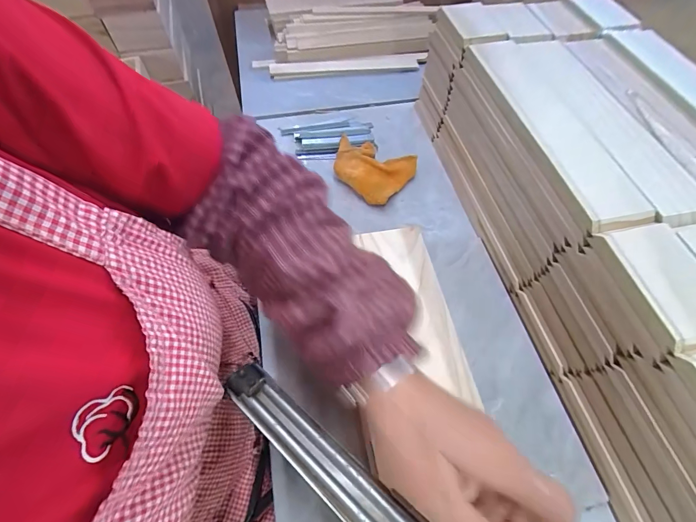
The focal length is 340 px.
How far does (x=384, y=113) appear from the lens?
604 millimetres

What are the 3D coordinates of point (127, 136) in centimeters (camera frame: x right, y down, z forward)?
(-12.0, -6.7, 18.5)

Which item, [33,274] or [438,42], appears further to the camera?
[438,42]

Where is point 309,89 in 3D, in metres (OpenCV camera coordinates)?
(-0.072, -0.322, 0.637)

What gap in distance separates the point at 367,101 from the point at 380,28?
18.9 centimetres

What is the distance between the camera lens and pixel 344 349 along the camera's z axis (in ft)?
0.631

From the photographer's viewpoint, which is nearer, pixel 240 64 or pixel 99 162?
pixel 99 162

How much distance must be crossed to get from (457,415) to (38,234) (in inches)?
8.76

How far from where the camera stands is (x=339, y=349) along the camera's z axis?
19.3 centimetres

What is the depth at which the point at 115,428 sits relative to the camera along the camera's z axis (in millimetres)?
157

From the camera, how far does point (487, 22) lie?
1.703ft

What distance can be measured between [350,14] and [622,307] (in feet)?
2.259

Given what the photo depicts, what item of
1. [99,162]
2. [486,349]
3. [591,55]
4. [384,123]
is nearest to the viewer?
[99,162]

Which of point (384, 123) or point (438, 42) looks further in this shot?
point (384, 123)

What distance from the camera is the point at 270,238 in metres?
0.231

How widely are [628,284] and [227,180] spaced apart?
0.302 meters

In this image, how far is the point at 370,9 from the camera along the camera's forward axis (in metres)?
0.699

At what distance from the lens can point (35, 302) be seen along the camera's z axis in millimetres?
136

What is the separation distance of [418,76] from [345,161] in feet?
1.017

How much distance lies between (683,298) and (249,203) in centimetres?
37.2

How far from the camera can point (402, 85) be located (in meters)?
0.637

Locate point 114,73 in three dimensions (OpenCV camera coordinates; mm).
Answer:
(-128, -102, 186)

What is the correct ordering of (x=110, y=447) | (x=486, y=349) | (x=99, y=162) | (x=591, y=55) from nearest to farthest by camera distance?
(x=110, y=447) → (x=99, y=162) → (x=486, y=349) → (x=591, y=55)
